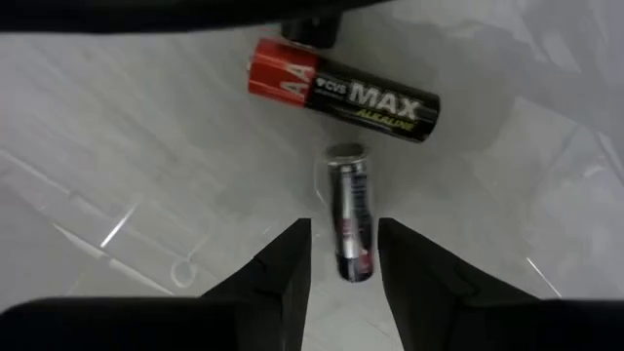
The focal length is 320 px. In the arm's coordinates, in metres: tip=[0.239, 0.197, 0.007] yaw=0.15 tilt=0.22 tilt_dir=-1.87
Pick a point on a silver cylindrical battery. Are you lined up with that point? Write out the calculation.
Silver cylindrical battery: at (349, 189)
Going straight down, the gripper lands at: (343, 233)
Error right in the picture ≈ 0.001 m
Error up in the picture ≈ 0.024 m
Picture right, in the arm's axes = (cos(yaw), sin(yaw)) = (cos(0.15), sin(0.15)) = (0.989, 0.149)
Picture up, in the arm's axes = (-sin(yaw), cos(yaw)) = (-0.149, 0.989)
Move = error right * picture right + error up * picture up = 0.001 * (0.989, 0.149) + 0.024 * (-0.149, 0.989) = (-0.003, 0.024) m
New position = tip + move = (0.239, 0.197) + (-0.003, 0.024) = (0.236, 0.221) m
Length of the move = sqrt((-0.003)^2 + 0.024^2) = 0.024 m
Lined up (within 0.02 m)? 0.024 >= 0.02, so no
